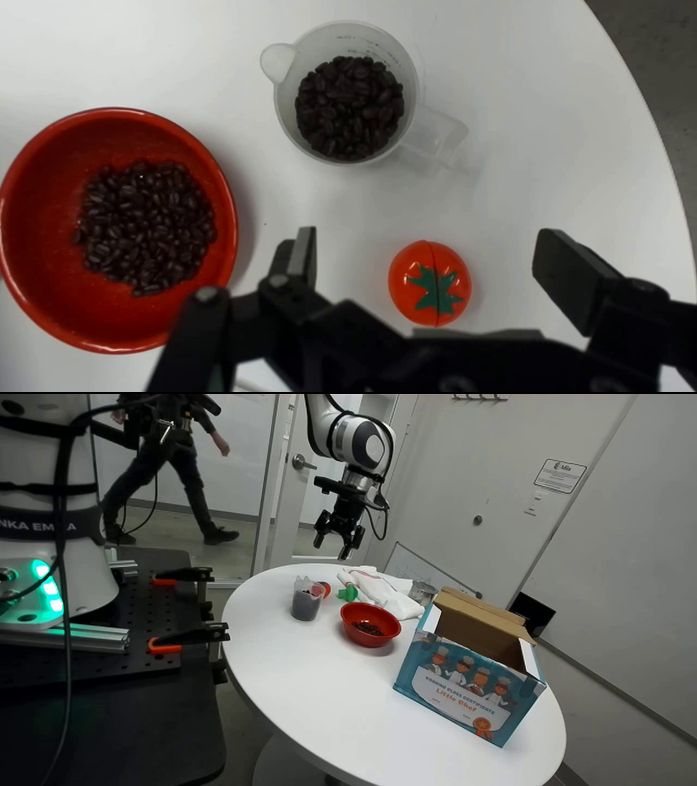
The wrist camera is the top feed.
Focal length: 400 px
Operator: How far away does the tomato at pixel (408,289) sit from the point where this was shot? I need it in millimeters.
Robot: 271 mm
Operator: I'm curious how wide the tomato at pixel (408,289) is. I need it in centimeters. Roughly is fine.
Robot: 6 cm
